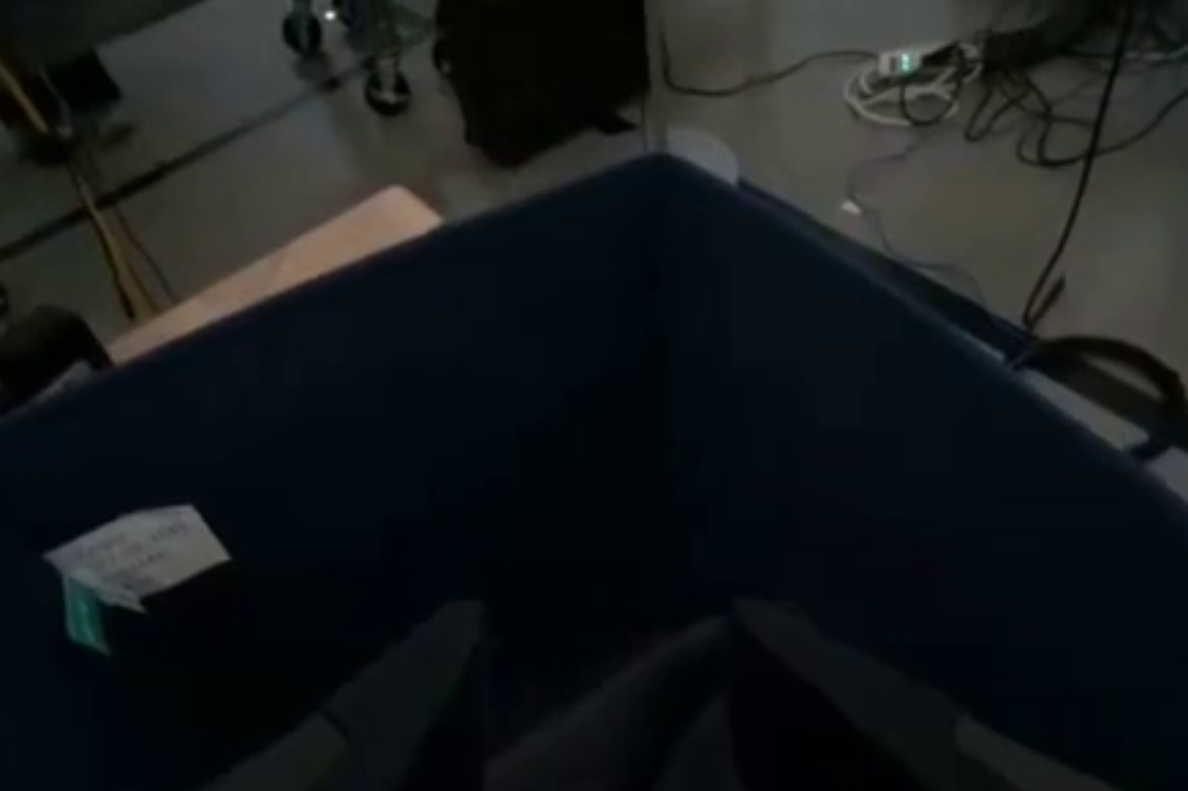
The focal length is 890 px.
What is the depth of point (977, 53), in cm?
204.7
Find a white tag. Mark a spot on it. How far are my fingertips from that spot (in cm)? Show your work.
Where the fingertips would meet: at (607, 637), depth ≈ 10.9 cm
White tag: at (153, 547), depth ≈ 30.7 cm
Forward = object depth − fingertip depth = 30.7 − 10.9 = 19.8 cm
Right of the fingertips ≈ -13.9 cm
Down from the fingertips ≈ 0.3 cm
Distance = √(forward² + right² + down²) = √(19.8² + (-13.9)² + 0.3²) = 24.2 cm
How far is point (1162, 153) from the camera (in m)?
1.760
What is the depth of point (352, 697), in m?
0.079
